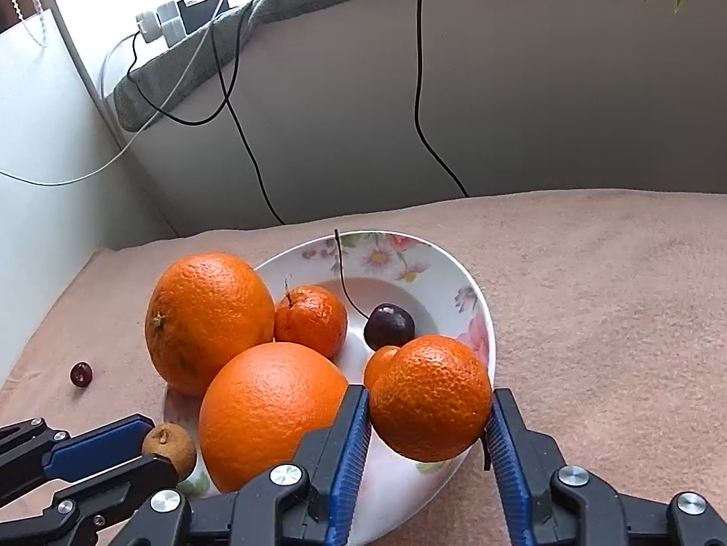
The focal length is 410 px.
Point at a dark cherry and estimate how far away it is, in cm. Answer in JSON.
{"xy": [388, 324], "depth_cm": 19.1}
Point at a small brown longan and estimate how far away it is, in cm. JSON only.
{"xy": [169, 450], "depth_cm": 12.9}
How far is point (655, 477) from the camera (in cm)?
13.0
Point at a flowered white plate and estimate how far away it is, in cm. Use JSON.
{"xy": [474, 301], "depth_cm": 17.5}
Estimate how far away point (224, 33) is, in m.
0.33
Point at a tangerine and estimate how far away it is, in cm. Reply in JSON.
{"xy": [431, 397], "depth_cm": 10.1}
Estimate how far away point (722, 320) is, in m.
0.17
